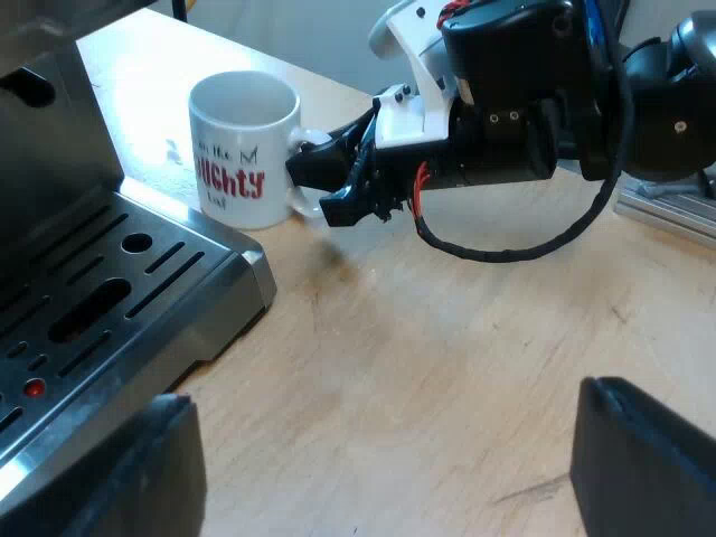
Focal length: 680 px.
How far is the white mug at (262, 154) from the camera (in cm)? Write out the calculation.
Actual span ≈ 11.5 cm
Endpoints: (254, 72), (270, 224)
Span in the image = √((270 - 254)² + (224 - 72)²) = 153 px
Depth = focal length × actual span / span in the image = 680 × 11.5 / 153 = 51.1 cm
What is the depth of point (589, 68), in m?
0.336
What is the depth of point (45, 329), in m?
0.379
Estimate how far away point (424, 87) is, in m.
0.403
